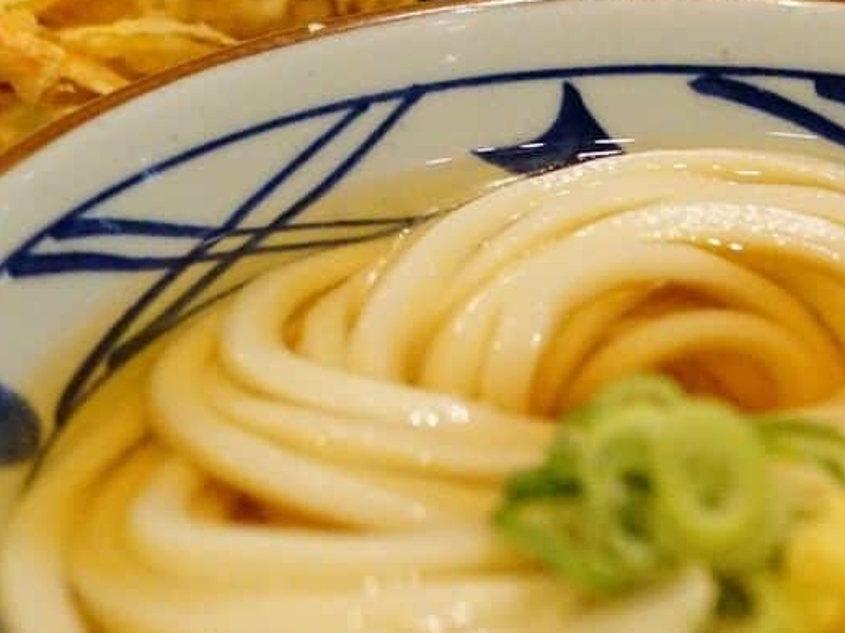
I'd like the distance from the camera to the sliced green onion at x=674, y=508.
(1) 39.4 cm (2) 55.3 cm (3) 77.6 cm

1

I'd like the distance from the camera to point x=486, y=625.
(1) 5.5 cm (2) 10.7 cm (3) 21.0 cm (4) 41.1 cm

4

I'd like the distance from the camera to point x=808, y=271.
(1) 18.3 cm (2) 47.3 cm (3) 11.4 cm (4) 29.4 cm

2

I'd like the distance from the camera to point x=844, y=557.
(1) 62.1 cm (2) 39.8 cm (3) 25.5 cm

2

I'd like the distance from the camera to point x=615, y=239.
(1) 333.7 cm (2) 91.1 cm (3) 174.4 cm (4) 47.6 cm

4

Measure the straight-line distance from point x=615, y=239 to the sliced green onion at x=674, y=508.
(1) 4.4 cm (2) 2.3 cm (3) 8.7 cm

3

